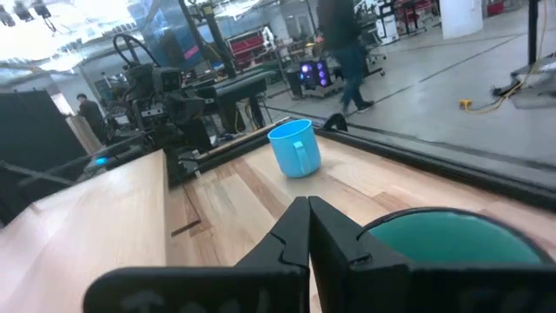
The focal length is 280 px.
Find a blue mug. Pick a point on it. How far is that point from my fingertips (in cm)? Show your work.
Where the fingertips would meet: at (306, 205), depth ~ 10.9 cm
Blue mug: at (292, 138), depth ~ 48.8 cm
Forward = object depth - fingertip depth = 48.8 - 10.9 = 37.9 cm
Right of the fingertips ~ 1.3 cm
Down from the fingertips ~ -5.1 cm
Distance = sqrt(forward**2 + right**2 + down**2) = sqrt(37.9**2 + 1.3**2 + (-5.1)**2) = 38.3 cm
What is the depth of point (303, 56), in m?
5.139
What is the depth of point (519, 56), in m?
3.323
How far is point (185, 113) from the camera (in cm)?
56.4
